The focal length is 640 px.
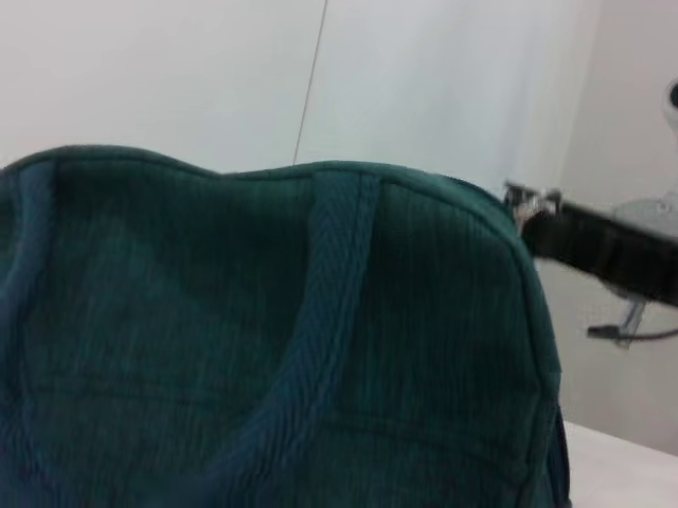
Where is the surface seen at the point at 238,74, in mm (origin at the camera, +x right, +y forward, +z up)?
(-85, 592, 167)

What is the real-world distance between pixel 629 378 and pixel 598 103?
2.104ft

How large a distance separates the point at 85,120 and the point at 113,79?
3.9cm

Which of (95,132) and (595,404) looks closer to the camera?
(95,132)

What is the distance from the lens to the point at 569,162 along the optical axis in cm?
155.5

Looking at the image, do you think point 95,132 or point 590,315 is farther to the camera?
point 590,315

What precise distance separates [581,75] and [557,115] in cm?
16.7

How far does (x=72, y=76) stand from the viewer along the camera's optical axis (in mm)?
458

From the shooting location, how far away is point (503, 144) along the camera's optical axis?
3.903ft

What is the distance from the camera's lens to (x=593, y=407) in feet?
4.816

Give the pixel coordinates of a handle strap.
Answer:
[317,316]

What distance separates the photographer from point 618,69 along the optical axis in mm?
1526

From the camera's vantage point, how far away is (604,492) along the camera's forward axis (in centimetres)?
55.4

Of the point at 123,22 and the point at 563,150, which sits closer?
the point at 123,22

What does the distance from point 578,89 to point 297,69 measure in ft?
3.532

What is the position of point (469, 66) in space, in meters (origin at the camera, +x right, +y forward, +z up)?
(0.212, 1.000, 0.295)

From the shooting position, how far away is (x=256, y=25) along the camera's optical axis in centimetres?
60.0

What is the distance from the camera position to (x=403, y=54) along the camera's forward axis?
0.828 metres
